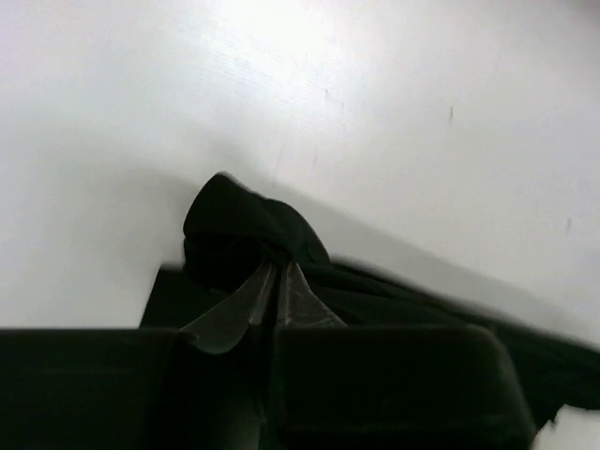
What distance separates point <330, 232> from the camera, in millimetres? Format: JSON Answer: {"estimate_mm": 362}
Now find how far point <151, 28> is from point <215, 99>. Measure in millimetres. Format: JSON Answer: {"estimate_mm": 70}
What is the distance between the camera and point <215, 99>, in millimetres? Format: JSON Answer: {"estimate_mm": 308}
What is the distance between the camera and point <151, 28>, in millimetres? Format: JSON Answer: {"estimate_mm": 284}
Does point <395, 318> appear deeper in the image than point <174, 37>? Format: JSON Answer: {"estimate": true}
